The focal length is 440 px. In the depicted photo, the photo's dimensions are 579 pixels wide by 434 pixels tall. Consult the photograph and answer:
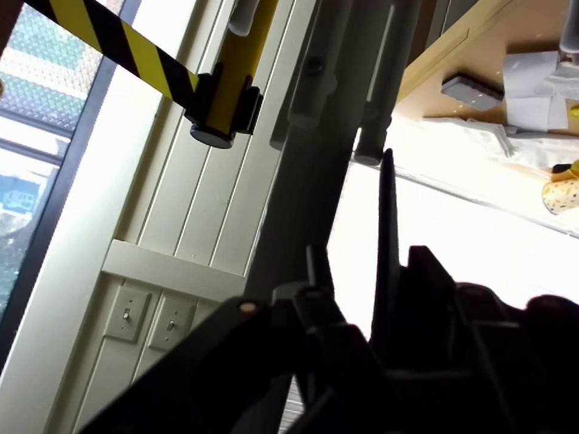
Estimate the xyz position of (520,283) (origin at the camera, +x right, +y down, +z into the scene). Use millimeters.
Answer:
(609, 175, 1168)

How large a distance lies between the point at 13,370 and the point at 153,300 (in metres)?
0.279

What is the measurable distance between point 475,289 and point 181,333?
87.6 centimetres

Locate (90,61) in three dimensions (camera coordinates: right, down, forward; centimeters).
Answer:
(-50.8, -39.8, 113.2)

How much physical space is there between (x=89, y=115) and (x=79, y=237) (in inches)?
11.87

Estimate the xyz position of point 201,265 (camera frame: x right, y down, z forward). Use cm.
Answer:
(-18.9, 10.5, 95.0)

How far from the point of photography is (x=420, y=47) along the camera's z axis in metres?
1.026

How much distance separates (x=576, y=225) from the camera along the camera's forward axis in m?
1.220

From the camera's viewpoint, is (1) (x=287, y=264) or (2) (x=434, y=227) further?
(2) (x=434, y=227)

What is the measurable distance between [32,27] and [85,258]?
2.108ft

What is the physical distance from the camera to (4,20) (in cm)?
64.7

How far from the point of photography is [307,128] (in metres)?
0.222

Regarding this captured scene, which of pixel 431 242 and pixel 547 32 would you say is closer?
pixel 547 32

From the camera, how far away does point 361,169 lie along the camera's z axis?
107.4 centimetres

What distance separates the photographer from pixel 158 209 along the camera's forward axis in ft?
3.110

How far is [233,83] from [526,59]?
447 mm

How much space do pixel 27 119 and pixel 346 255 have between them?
33.28 inches

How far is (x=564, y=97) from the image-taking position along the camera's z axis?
0.746m

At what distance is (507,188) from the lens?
115.4 cm

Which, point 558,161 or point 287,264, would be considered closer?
point 287,264

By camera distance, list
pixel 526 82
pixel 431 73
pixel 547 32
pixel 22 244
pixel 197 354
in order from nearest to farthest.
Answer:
pixel 197 354, pixel 547 32, pixel 526 82, pixel 431 73, pixel 22 244

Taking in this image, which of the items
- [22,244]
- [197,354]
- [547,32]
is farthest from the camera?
[22,244]

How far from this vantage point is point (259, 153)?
1.024m
